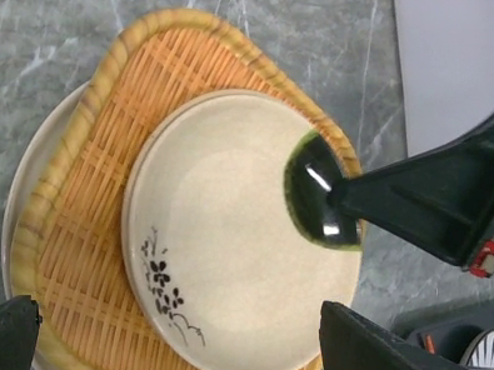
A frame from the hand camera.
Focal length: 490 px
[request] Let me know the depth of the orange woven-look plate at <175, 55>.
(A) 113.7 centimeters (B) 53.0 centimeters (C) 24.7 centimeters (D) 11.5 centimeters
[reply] C
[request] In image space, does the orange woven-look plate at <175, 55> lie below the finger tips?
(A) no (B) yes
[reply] A
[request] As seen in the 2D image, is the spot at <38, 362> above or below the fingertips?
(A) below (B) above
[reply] A
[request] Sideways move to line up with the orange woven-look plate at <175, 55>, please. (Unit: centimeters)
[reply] Left 0.7 centimeters.
